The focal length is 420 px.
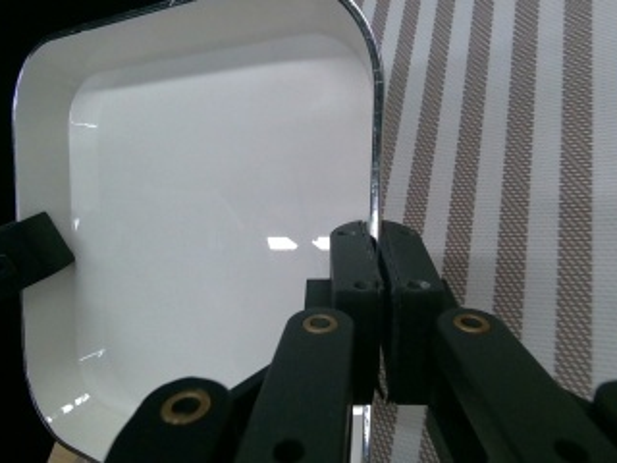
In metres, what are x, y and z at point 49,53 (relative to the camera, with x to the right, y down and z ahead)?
(-0.095, -0.065, 0.159)

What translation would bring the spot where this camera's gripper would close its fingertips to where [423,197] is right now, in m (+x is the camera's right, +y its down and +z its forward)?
(0.039, -0.023, 0.088)

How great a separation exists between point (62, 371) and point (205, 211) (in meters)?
0.095

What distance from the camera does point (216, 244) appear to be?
15.7 centimetres

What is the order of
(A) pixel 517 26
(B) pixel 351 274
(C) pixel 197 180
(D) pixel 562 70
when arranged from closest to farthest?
1. (B) pixel 351 274
2. (C) pixel 197 180
3. (D) pixel 562 70
4. (A) pixel 517 26

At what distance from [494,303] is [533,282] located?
0.055 feet

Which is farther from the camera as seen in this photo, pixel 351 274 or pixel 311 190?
pixel 311 190

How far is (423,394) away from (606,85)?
165 millimetres

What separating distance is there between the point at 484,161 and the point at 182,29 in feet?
0.444

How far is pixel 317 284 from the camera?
8.9cm

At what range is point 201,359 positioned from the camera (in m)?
0.163

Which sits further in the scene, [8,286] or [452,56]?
[452,56]

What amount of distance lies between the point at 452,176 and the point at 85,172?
0.160 m

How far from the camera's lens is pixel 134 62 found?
0.166 metres

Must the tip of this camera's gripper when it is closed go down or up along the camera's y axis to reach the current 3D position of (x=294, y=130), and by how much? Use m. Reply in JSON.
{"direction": "up", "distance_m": 0.039}

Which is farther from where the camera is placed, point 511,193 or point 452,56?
point 452,56

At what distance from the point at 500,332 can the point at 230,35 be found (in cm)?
12.4

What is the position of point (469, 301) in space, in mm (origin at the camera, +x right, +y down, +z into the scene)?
(66, 29, 168)

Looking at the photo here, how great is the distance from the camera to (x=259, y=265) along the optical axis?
14.5cm

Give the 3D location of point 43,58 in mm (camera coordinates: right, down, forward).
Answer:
(-97, -64, 160)

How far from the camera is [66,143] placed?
6.98 inches

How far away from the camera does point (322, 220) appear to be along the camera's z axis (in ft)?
0.428

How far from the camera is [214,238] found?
0.157 metres

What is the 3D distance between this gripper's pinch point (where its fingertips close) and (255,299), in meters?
0.052

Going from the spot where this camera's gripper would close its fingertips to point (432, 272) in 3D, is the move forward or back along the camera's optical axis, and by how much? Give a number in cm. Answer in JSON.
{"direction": "back", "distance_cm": 3.2}

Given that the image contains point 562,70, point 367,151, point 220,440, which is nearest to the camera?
point 220,440

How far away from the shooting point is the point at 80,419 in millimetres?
175
